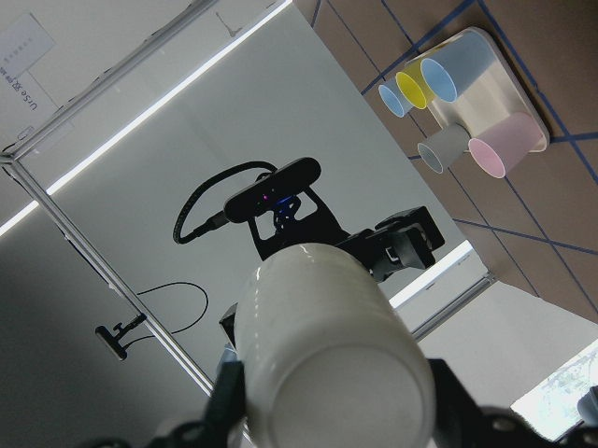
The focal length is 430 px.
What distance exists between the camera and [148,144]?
2289 mm

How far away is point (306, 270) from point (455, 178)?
962 mm

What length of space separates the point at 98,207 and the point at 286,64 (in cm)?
125.3

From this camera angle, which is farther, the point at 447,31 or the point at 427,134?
the point at 427,134

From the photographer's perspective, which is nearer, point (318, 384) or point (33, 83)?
point (318, 384)

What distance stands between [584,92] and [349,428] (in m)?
0.565

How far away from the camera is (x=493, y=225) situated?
3.424 feet

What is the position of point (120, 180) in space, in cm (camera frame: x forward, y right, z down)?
(229.8, -95.3, -23.8)

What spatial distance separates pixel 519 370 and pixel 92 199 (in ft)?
8.437

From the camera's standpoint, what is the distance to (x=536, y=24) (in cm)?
52.0

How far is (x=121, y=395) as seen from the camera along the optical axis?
2.349 m

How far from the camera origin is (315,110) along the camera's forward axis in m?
2.346

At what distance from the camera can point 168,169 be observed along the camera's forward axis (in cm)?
231.3

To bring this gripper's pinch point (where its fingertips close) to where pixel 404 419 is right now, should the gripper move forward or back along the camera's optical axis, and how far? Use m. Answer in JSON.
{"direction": "back", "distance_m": 0.029}

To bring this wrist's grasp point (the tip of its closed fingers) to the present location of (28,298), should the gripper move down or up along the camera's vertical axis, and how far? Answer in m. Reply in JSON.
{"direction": "down", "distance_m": 0.321}

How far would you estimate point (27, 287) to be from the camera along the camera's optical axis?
2.240m

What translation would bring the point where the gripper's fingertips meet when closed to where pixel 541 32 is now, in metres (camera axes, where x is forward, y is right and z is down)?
(0.360, 0.279, -0.291)

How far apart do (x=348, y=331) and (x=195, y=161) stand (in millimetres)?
2295

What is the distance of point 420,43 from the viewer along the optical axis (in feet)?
2.544

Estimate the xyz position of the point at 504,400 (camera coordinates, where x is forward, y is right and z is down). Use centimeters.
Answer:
(252.2, 118.8, 102.4)

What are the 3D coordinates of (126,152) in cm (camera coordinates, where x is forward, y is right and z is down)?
(228.3, -91.3, -38.4)

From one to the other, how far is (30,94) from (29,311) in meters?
1.146

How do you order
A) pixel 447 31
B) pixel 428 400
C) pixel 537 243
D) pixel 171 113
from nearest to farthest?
pixel 428 400 < pixel 447 31 < pixel 537 243 < pixel 171 113

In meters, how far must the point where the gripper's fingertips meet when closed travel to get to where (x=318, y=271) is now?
0.042

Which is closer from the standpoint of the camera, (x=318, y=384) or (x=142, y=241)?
(x=318, y=384)

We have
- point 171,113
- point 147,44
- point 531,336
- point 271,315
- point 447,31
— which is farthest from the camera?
point 531,336

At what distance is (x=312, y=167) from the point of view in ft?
1.108
